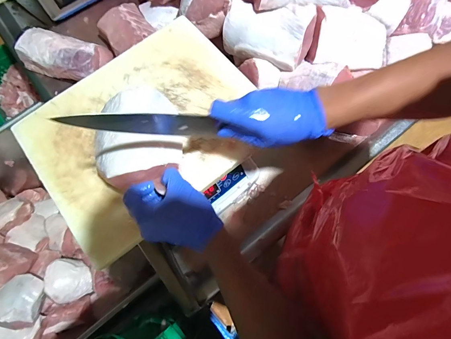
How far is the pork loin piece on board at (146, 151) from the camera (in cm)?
42.7
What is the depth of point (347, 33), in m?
0.571
